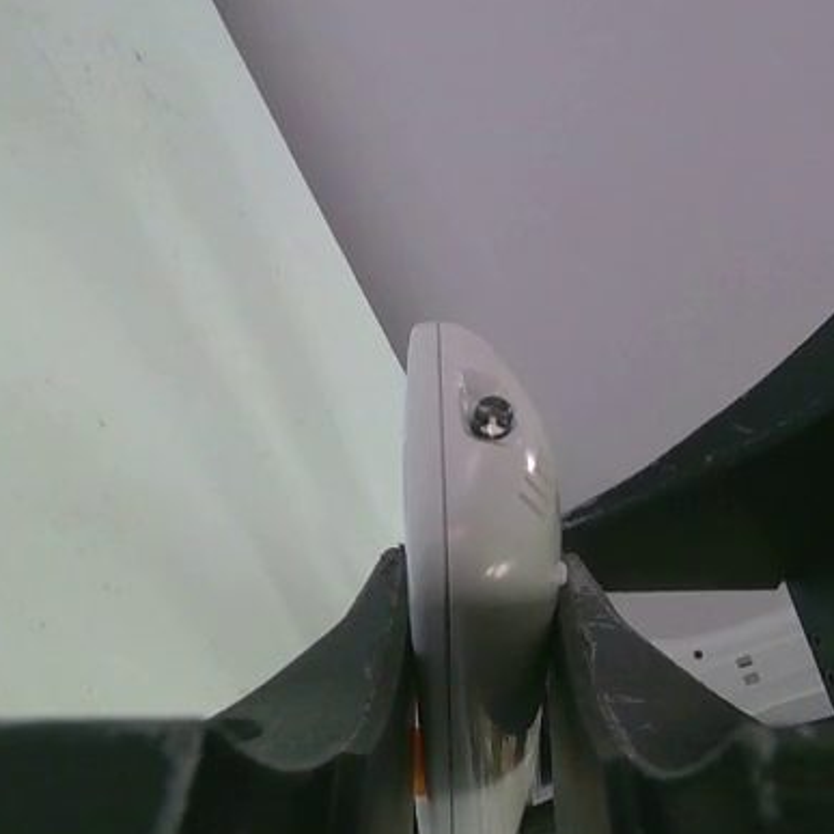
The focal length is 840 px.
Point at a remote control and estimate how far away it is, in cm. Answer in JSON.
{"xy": [483, 552], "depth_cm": 10.4}
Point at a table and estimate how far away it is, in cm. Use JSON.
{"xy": [42, 358], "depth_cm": 41.1}
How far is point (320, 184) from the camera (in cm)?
85.2
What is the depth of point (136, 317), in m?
0.490
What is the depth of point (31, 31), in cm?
51.3
